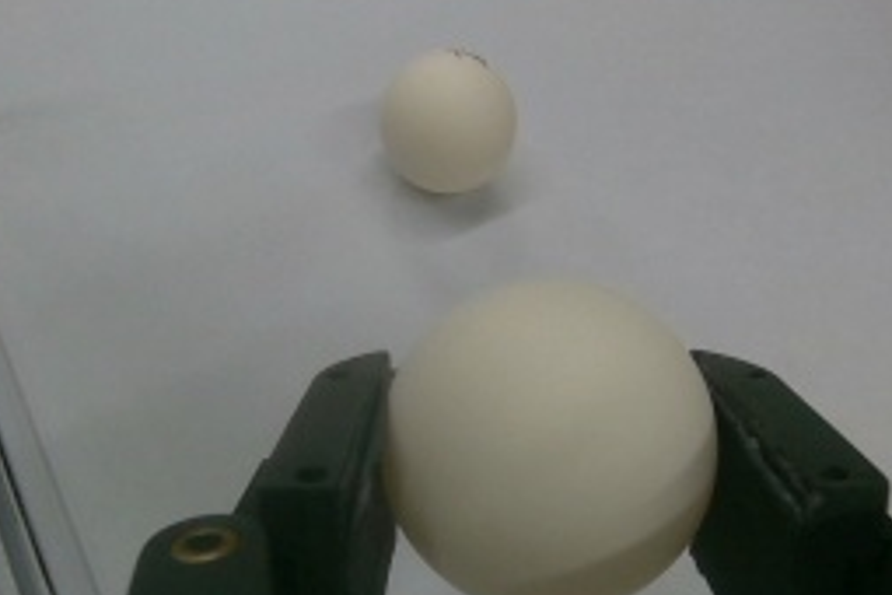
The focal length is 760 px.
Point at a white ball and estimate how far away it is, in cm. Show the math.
Location: (446, 99)
Opposite edges: (449, 50), (449, 190)
Size in pixels = 190 - 50 = 140 px
Actual size ≈ 3.7 cm
Depth = focal length * actual size / size in pixels = 760 * 3.7 / 140 = 20.1 cm
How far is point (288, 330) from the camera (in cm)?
19.5
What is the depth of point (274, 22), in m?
0.26
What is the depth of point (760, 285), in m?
0.24
